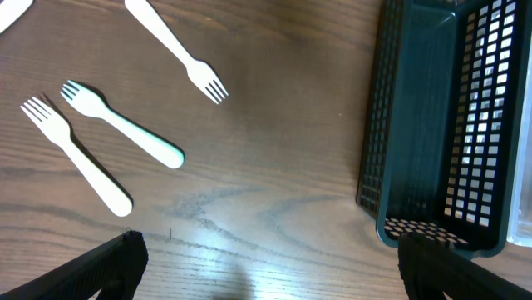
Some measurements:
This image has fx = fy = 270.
[request] The black basket near 453,49 would fall on which page of a book spread, right or left, if the image is printed as-is?
[reply] right
[request] In a 180-degree rotated copy of this photo, is the gripper to the right of the fork near 54,126?
[reply] no
